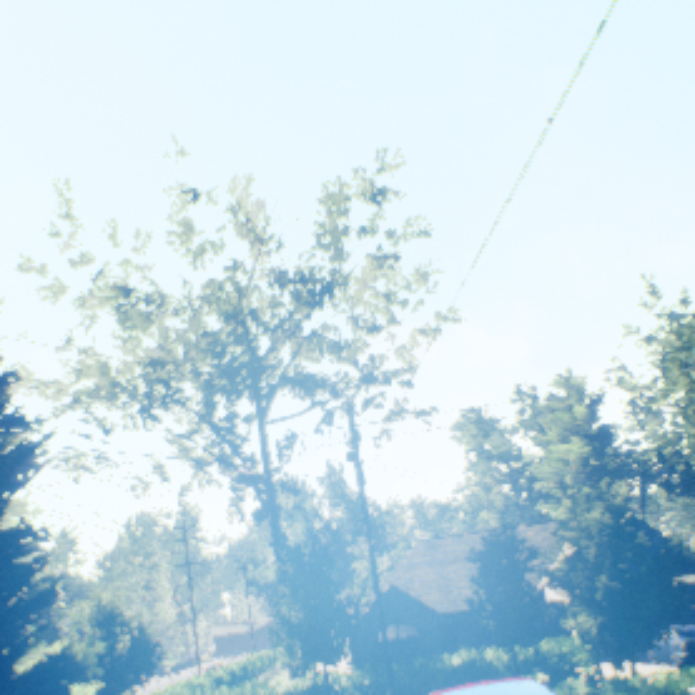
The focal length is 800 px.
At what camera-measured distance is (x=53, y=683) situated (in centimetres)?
1534

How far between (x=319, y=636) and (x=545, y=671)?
9783mm

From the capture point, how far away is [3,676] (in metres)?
15.6

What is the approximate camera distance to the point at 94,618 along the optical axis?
28665 millimetres

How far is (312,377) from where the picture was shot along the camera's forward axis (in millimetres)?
33240

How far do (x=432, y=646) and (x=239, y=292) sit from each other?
20944 millimetres

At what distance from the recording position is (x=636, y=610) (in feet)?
63.3

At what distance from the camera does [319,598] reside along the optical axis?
29050mm

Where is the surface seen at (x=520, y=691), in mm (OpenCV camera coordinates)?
(2072, 4164, 9222)

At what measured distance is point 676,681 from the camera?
1625 centimetres

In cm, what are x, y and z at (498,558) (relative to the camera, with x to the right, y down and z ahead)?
(573, 823, 2999)

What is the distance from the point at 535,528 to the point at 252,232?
86.2 ft

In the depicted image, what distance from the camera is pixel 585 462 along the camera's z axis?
7754cm

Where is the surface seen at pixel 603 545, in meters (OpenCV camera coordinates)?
(6.37, 5.08, 19.73)

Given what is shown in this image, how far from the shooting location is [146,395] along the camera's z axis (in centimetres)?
3852
